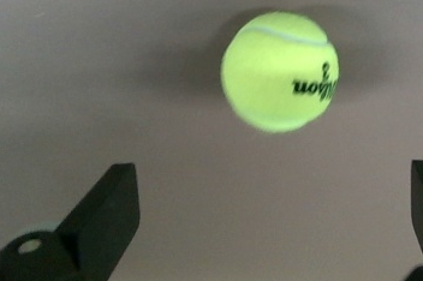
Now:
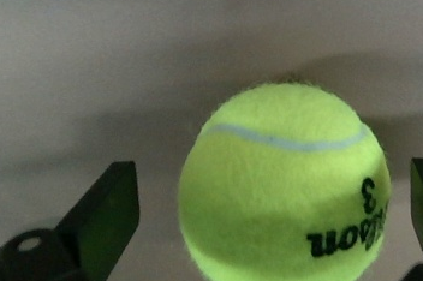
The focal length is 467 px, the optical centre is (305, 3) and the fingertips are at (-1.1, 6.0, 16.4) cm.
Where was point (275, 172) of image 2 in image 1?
[280, 50]
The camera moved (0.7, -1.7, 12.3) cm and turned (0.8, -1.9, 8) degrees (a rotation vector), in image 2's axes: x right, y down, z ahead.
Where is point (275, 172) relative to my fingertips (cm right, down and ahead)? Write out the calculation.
Same point in image 1: (280, 50)
Lens distortion: small
With the camera's turn undone = (280, 50) rotated by (-0.8, 1.9, -8) degrees = (303, 58)
Shift in y = 58 - 172 = -114 px
Pixels from centre = 58 - 3 = 55 px
Depth = (focal length * move down - pixels from centre * move ahead) / shift = (467 * (-1.7) - 55 * 12.3) / (-114) = (-793.9 - 676.5) / (-114) = -1470.4 / (-114) = 12.9 cm
Right of the camera = (x - centre x) * depth / focal length = (275 - 305) * 12.9 / 467 = -0.8 cm
Down from the camera = (y - centre y) * depth / focal length = (172 - 3) * 12.9 / 467 = 4.7 cm
Offset = (right, down, depth) - fingertips = (-0.8, 4.7, 12.9) - (-1.1, 6.0, 16.4) = (0.3, -1.3, -3.5) cm
Between the fingers? maybe
